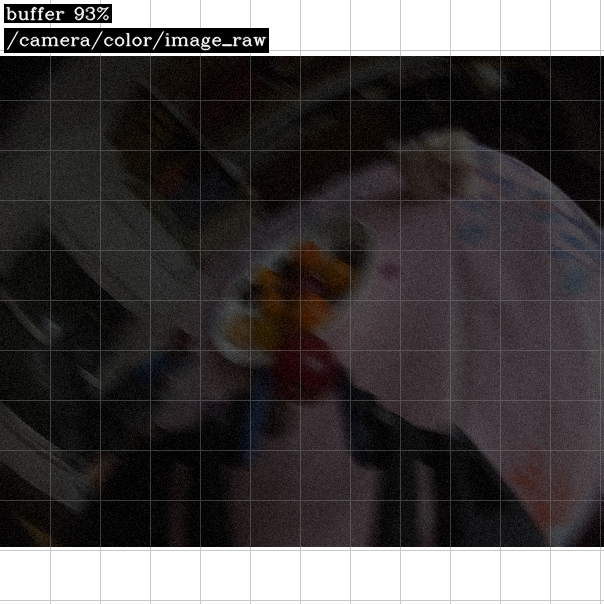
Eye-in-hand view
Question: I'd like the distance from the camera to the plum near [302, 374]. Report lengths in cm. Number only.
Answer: 10.6

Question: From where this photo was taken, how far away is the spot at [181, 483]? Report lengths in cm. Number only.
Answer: 21.8

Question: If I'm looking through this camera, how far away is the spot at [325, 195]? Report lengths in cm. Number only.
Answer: 49.6

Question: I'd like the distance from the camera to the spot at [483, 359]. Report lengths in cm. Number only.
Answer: 13.0

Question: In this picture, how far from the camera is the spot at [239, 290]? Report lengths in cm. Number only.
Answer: 38.0

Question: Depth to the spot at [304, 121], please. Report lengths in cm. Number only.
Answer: 91.4

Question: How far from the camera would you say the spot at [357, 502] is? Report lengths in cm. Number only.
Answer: 12.0

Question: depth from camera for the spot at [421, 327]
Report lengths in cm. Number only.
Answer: 18.3

